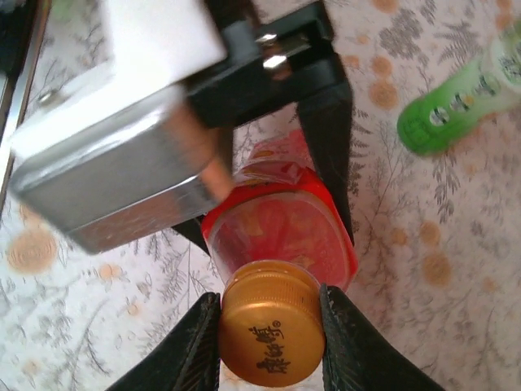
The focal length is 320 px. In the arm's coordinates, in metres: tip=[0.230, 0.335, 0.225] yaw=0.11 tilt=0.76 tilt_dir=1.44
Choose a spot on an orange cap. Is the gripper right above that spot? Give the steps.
Orange cap: at (273, 328)
Spot straight below the gripper: (268, 304)
Error right in the image ≈ -0.001 m
Error up in the image ≈ -0.006 m
Image right, in the arm's axes = (cos(yaw), sin(yaw)) = (cos(0.11), sin(0.11)) = (0.994, 0.110)
Image up, in the arm's axes = (-sin(yaw), cos(yaw)) = (-0.110, 0.994)
Move = error right * image right + error up * image up = -0.001 * (0.994, 0.110) + (-0.006) * (-0.110, 0.994) = (0.000, -0.006) m
Target = tip + move = (0.230, 0.335) + (0.000, -0.006) = (0.230, 0.329) m
Distance to move = sqrt(0.000^2 + (-0.006)^2) = 0.006 m
Lined up (within 0.02 m)? 0.006 < 0.02, so yes
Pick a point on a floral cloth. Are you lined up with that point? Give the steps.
Floral cloth: at (423, 270)
Spot straight below the gripper: (268, 304)
Error right in the image ≈ 0.224 m
Error up in the image ≈ 0.016 m
Image right, in the arm's axes = (cos(yaw), sin(yaw)) = (cos(0.11), sin(0.11)) = (0.994, 0.110)
Image up, in the arm's axes = (-sin(yaw), cos(yaw)) = (-0.110, 0.994)
Move = error right * image right + error up * image up = 0.224 * (0.994, 0.110) + 0.016 * (-0.110, 0.994) = (0.221, 0.041) m
Target = tip + move = (0.230, 0.335) + (0.221, 0.041) = (0.451, 0.376) m
Distance to move = sqrt(0.221^2 + 0.041^2) = 0.225 m
Lined up (within 0.02 m)? 0.225 >= 0.02, so no
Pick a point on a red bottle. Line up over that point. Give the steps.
Red bottle: at (281, 229)
Spot straight below the gripper: (268, 304)
Error right in the image ≈ 0.012 m
Error up in the image ≈ 0.027 m
Image right, in the arm's axes = (cos(yaw), sin(yaw)) = (cos(0.11), sin(0.11)) = (0.994, 0.110)
Image up, in the arm's axes = (-sin(yaw), cos(yaw)) = (-0.110, 0.994)
Move = error right * image right + error up * image up = 0.012 * (0.994, 0.110) + 0.027 * (-0.110, 0.994) = (0.009, 0.028) m
Target = tip + move = (0.230, 0.335) + (0.009, 0.028) = (0.239, 0.363) m
Distance to move = sqrt(0.009^2 + 0.028^2) = 0.029 m
Lined up already (within 0.02 m)? 0.029 >= 0.02, so no
